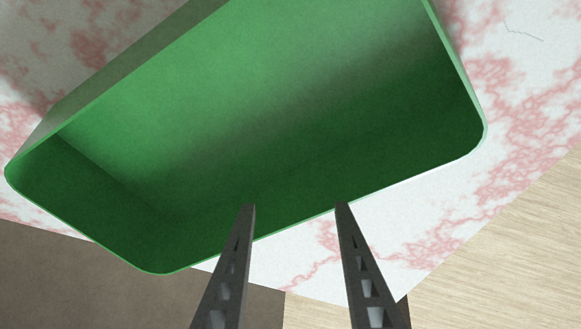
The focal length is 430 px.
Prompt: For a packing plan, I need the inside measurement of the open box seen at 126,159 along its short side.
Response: ~4.4 inches

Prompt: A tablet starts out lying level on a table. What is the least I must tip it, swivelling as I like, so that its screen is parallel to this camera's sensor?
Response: ~44°

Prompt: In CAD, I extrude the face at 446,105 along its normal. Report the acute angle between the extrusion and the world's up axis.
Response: ~90°

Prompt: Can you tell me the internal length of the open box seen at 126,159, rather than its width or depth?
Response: ~8.7 inches

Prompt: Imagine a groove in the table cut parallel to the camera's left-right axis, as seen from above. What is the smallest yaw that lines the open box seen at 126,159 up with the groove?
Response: ~35°

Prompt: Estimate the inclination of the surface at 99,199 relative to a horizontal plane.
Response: ~90°

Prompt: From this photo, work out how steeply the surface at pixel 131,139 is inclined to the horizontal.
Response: ~0°

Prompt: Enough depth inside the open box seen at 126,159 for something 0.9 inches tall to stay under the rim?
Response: yes

